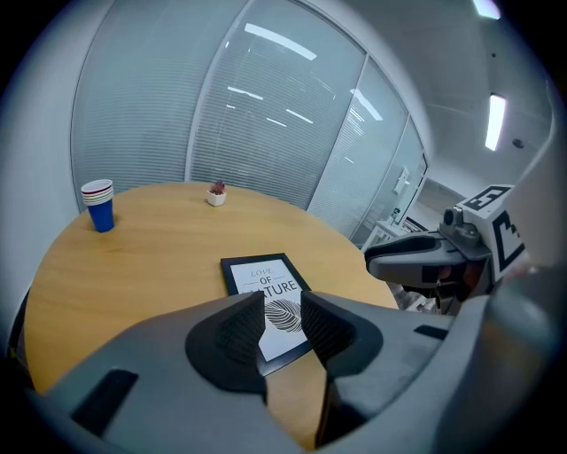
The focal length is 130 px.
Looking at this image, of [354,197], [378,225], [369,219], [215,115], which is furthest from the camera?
[369,219]

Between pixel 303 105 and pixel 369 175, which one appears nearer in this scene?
pixel 303 105

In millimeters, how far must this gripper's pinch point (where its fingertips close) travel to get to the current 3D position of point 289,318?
126

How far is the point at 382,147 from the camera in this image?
4.261 feet

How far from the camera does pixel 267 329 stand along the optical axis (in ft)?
0.543

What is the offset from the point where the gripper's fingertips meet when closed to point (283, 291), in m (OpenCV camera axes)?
(-0.009, 0.066, 0.126)

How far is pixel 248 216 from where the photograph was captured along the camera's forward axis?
0.464m

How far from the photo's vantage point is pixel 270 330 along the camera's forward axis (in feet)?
0.544

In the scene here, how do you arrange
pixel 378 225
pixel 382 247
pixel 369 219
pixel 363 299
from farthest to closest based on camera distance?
pixel 369 219
pixel 378 225
pixel 363 299
pixel 382 247

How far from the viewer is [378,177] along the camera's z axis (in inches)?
61.47

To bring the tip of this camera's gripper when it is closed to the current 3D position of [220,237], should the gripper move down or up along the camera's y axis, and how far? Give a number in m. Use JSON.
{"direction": "up", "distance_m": 0.029}

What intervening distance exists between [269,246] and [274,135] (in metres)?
0.898

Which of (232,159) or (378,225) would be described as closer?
(232,159)

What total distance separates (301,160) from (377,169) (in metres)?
1.186

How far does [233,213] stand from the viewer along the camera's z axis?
1.476 feet

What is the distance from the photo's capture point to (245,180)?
3.232 ft

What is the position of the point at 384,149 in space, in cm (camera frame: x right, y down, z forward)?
(130.5, -100.7, 132.9)

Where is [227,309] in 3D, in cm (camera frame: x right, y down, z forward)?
(-3.2, 4.6, 6.5)

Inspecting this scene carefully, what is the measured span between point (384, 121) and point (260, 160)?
154.5cm

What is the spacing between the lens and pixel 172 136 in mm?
601

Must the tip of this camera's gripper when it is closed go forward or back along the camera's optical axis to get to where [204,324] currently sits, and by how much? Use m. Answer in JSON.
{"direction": "back", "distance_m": 0.061}

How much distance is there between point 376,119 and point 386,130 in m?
0.281

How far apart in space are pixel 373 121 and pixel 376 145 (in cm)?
28.8

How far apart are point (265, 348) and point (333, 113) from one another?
57.20 inches

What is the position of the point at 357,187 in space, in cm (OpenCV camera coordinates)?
(91.6, -49.7, 149.6)

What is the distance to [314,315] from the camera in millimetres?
79

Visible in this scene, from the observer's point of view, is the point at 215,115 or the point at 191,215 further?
the point at 215,115
